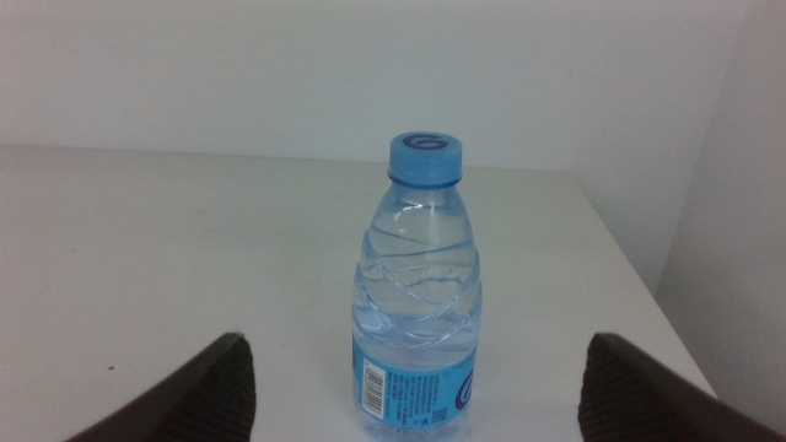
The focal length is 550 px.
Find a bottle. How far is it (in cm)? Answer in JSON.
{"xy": [415, 307], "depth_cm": 24.4}
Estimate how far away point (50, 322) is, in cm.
36.8
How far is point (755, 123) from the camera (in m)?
0.542
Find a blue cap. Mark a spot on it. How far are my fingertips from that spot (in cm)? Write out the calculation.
Where the fingertips would meet: pixel (423, 368), depth ≈ 11.9 cm
Blue cap: pixel (424, 151), depth ≈ 22.9 cm
Ahead = object depth - fingertip depth = 22.9 - 11.9 = 11.0 cm
Right of the fingertips ≈ 0.6 cm
Down from the fingertips ≈ -6.0 cm
Straight-line distance = sqrt(ahead^2 + right^2 + down^2) = sqrt(11.0^2 + 0.6^2 + (-6.0)^2) = 12.5 cm
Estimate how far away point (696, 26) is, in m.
0.572
